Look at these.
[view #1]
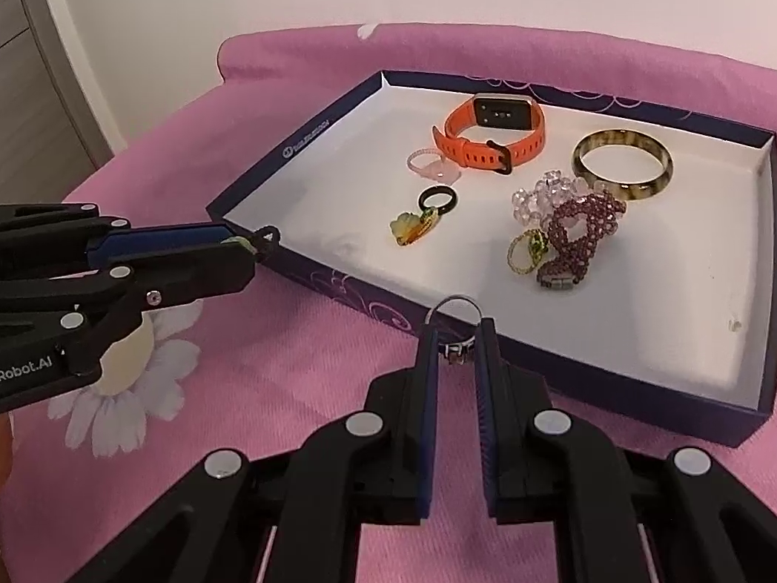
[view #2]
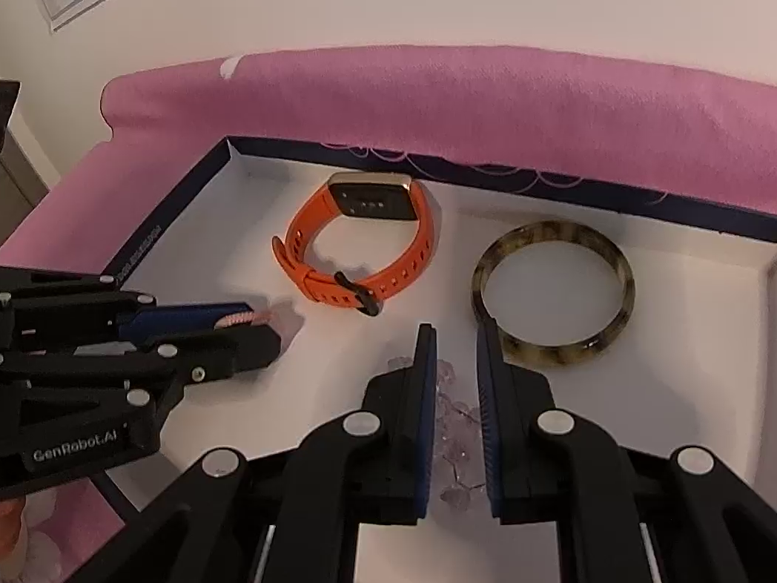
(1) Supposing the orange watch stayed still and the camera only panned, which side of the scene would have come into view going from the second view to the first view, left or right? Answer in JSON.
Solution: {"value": "left"}
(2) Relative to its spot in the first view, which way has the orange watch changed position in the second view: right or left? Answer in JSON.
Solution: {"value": "left"}
